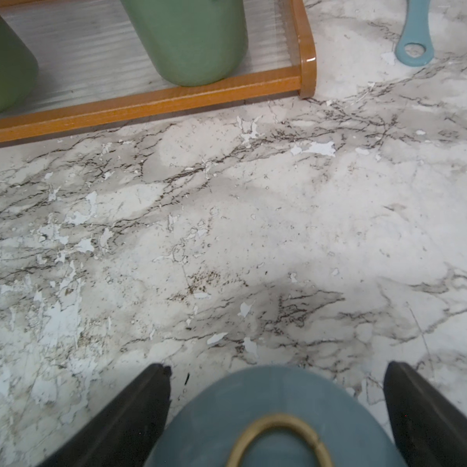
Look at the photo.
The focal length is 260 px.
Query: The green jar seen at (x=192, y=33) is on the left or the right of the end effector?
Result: For the green jar seen at (x=192, y=33), it's left.
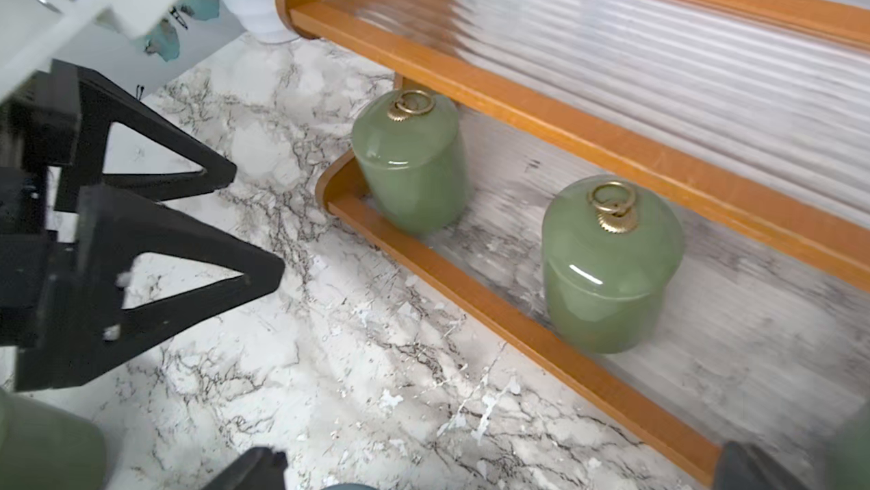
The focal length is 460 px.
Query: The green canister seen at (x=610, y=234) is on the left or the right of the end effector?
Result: For the green canister seen at (x=610, y=234), it's right.
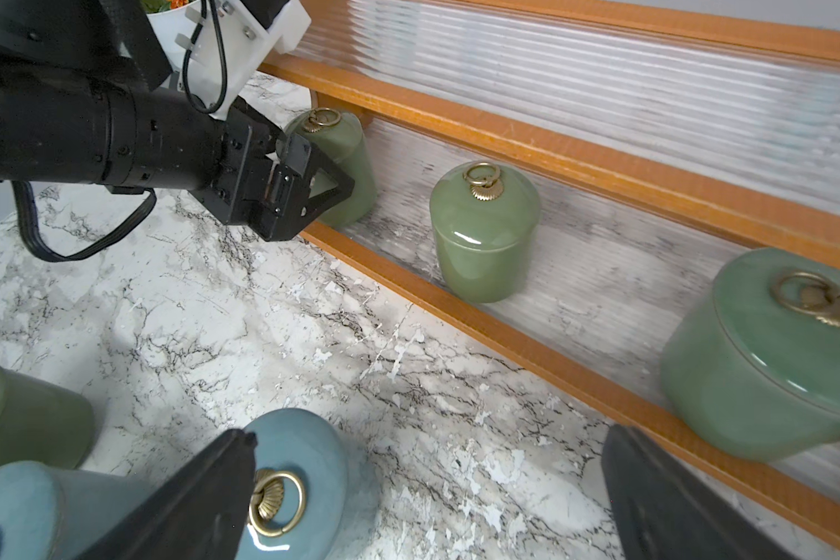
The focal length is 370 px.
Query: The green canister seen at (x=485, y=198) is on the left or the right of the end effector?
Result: For the green canister seen at (x=485, y=198), it's right.
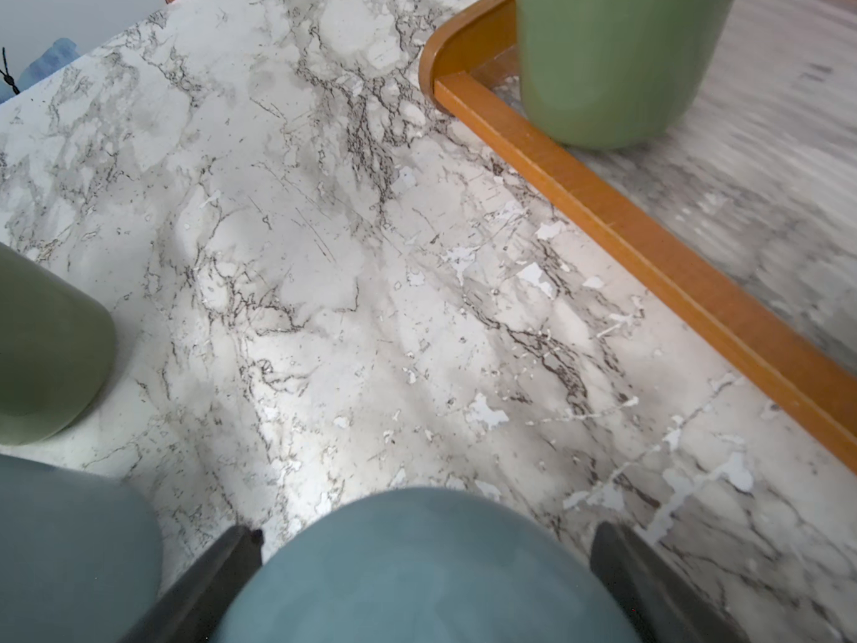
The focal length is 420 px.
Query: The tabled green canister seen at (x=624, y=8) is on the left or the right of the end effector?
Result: For the tabled green canister seen at (x=624, y=8), it's right.
